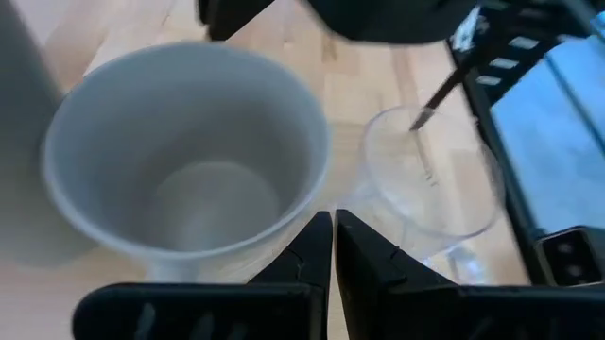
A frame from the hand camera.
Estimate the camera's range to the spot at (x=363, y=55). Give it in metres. I'd estimate 0.391 m.
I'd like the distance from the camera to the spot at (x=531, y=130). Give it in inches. Roughly 65.8 in.
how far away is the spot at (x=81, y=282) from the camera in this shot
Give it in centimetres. Maybe 16.3 cm.
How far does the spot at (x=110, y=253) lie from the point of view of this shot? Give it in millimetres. Estimated at 173 mm.
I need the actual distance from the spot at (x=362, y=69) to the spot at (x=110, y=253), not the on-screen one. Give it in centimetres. Around 32.2 cm.
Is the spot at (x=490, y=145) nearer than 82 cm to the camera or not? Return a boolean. True
